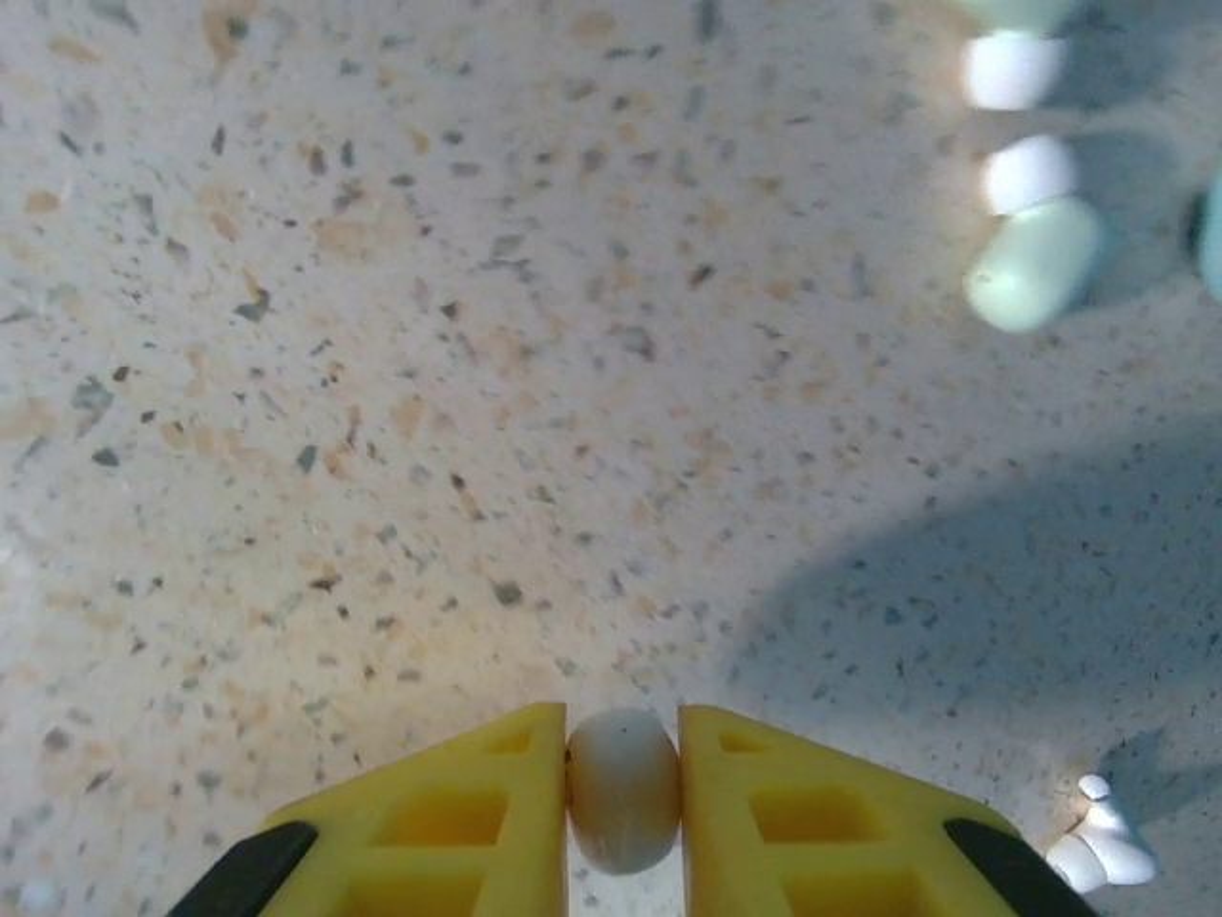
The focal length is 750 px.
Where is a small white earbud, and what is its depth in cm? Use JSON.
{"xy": [623, 788], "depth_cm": 8.5}
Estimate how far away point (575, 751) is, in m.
0.089
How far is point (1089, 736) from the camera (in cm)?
17.0
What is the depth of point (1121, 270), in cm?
12.9
